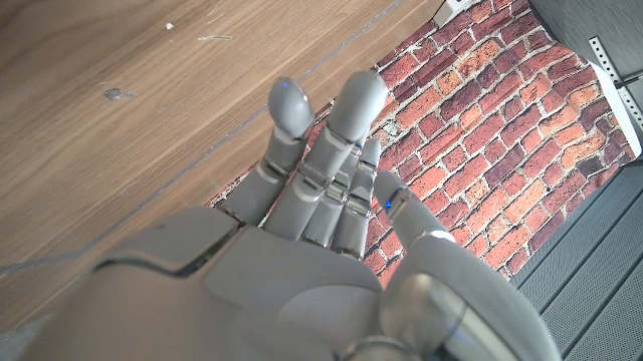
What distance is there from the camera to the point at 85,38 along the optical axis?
158 mm

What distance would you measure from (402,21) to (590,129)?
845 mm

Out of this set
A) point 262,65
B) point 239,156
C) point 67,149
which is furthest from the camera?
point 239,156

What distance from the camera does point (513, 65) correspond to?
2.691ft

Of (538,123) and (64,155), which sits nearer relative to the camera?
(64,155)

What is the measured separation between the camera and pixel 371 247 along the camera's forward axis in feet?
2.33

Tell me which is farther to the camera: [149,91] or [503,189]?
[503,189]

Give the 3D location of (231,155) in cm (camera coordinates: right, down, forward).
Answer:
(-21.4, -6.9, 50.8)

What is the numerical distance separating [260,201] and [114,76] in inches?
8.15

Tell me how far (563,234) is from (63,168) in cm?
231.7

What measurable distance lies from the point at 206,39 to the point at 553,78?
1169 millimetres

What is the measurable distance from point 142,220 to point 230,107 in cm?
29.5

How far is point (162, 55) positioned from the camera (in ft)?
0.68

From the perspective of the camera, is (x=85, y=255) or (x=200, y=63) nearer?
(x=200, y=63)

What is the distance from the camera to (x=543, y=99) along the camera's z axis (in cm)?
82.4

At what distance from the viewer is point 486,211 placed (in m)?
0.77

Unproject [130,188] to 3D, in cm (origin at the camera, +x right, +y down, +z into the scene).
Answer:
(-29.1, -0.1, 33.3)

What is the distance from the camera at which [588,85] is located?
84.8 cm

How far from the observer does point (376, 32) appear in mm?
534

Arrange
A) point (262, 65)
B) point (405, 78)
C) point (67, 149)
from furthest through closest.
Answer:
point (405, 78)
point (262, 65)
point (67, 149)

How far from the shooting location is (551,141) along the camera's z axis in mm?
820

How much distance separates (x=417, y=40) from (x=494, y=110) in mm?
362

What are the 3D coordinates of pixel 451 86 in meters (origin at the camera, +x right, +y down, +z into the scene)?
(0.446, -0.333, 0.789)
